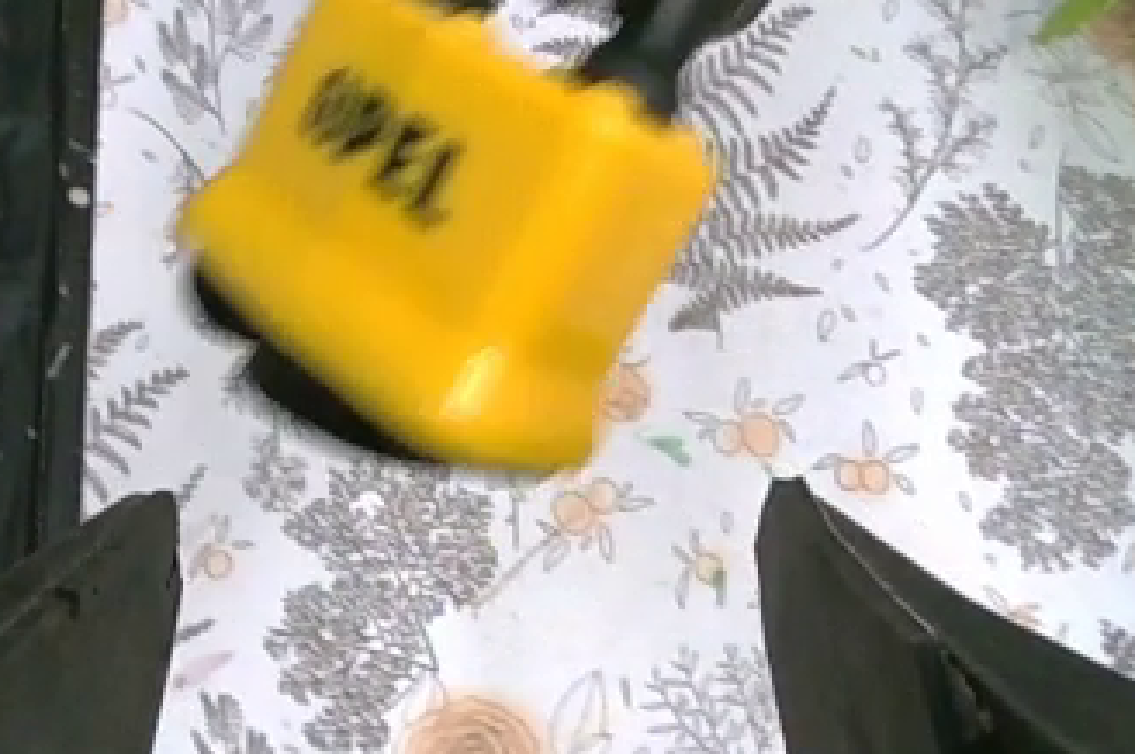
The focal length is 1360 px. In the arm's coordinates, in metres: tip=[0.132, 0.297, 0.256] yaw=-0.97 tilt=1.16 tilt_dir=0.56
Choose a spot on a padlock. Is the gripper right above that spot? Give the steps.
Padlock: at (441, 209)
Spot straight below the gripper: (469, 521)
Offset right in the image ≈ -0.006 m
Offset up in the image ≈ 0.022 m
Image right, in the arm's axes = (cos(yaw), sin(yaw)) = (cos(-0.97), sin(-0.97)) = (0.565, -0.825)
Image up, in the arm's axes = (-sin(yaw), cos(yaw)) = (0.825, 0.565)
Move = offset right × image right + offset up × image up = -0.006 × (0.565, -0.825) + 0.022 × (0.825, 0.565) = (0.015, 0.017) m
Target = tip + move = (0.132, 0.297) + (0.015, 0.017) = (0.147, 0.314) m
Length of the move = √(0.015² + 0.017²) = 0.023 m
Lined up (within 0.02 m)? 0.023 ≥ 0.02, so no
